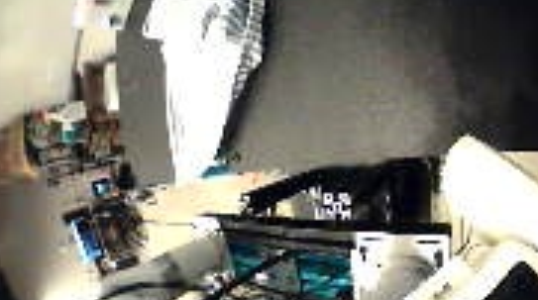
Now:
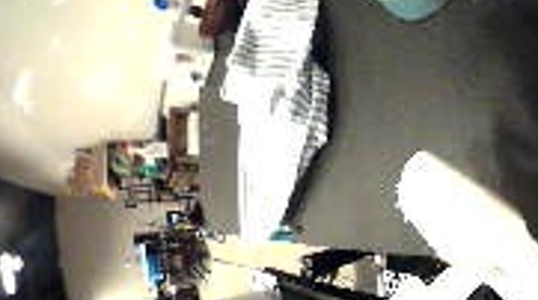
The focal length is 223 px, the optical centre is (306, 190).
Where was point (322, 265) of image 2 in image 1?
[261, 201]
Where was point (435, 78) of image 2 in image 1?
[373, 0]
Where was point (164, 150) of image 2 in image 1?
[82, 110]
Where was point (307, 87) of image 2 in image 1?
[242, 7]
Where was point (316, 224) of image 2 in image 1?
[254, 149]
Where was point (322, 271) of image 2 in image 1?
[262, 207]
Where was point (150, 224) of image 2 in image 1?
[76, 199]
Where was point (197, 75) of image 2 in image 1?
[116, 19]
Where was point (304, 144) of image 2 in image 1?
[238, 64]
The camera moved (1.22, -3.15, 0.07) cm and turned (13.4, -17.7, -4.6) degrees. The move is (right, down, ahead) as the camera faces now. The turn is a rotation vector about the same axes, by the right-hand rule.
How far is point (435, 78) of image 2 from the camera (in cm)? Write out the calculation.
Match in image 1: (373, 0)
Lens distortion: too large to triangulate
Depth ≈ 16.9 cm
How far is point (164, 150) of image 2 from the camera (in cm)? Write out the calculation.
Match in image 1: (82, 110)
Lens distortion: too large to triangulate
Depth ≈ 137.9 cm
